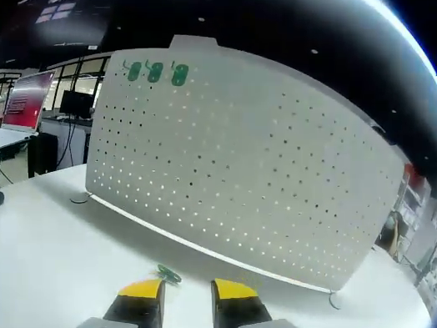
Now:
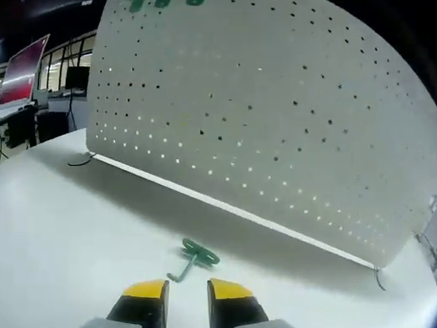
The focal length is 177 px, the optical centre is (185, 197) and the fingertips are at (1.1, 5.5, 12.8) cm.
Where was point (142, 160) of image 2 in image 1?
[131, 206]
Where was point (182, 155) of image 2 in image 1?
[162, 206]
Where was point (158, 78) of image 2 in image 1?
[150, 142]
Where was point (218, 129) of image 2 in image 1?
[197, 186]
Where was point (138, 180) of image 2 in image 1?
[127, 221]
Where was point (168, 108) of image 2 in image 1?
[154, 168]
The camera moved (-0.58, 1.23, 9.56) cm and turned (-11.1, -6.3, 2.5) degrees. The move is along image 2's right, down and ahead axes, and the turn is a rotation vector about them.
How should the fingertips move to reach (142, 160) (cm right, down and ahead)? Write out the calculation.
In image 1: (131, 206)
Lens distortion: too large to triangulate
Depth by eye ≈ 28.4 cm
Right of the camera ≈ -7.2 cm
Down from the camera ≈ -6.1 cm
From the fingertips = (right, down, depth) - fingertips = (-7.2, -6.1, 28.4) - (1.1, 5.5, 12.8) = (-8.3, -11.6, 15.6) cm
Between the fingers? no
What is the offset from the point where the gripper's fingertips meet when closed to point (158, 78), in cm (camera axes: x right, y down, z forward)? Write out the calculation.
In image 1: (150, 142)
Lens distortion: too large to triangulate
Depth by eye ≈ 20.5 cm
Right of the camera ≈ -3.8 cm
Down from the camera ≈ -16.6 cm
From the fingertips = (right, down, depth) - fingertips = (-3.8, -16.6, 20.5) - (1.1, 5.5, 12.8) = (-4.9, -22.1, 7.7) cm
Between the fingers? no
